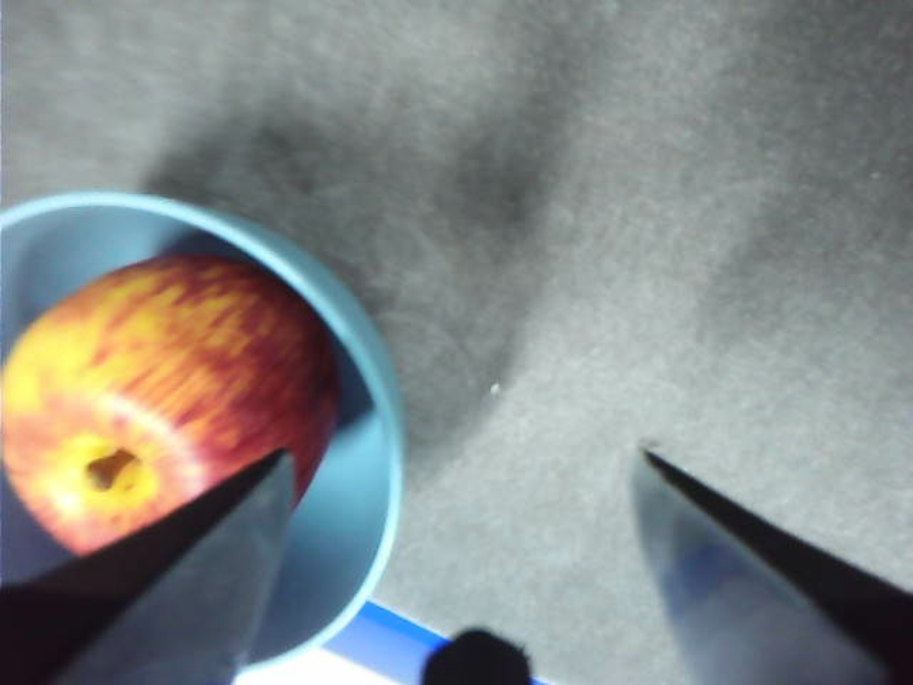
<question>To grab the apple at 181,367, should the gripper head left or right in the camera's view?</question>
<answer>Left</answer>
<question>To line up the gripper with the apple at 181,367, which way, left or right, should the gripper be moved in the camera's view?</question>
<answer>Left</answer>
